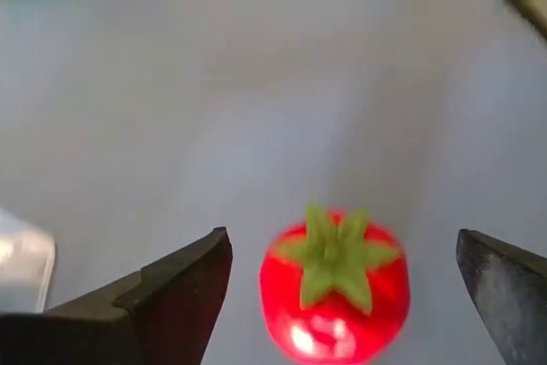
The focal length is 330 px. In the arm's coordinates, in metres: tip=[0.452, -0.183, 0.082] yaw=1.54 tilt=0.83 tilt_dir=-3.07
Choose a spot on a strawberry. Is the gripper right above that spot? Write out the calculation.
Strawberry: at (334, 286)
Spot straight below the gripper: (349, 260)
Error right in the image: about -0.006 m
Error up in the image: about -0.010 m
Image right, in the arm's axes = (cos(yaw), sin(yaw)) = (cos(1.54), sin(1.54)) = (0.031, 1.000)
Image up, in the arm's axes = (-sin(yaw), cos(yaw)) = (-1.000, 0.031)
Move = error right * image right + error up * image up = -0.006 * (0.031, 1.000) + (-0.010) * (-1.000, 0.031) = (0.010, -0.006) m
Goal = tip + move = (0.452, -0.183) + (0.010, -0.006) = (0.462, -0.189) m
Length of the move = sqrt(0.010^2 + (-0.006)^2) = 0.012 m
Lined up (within 0.02 m)? 0.012 < 0.02, so yes
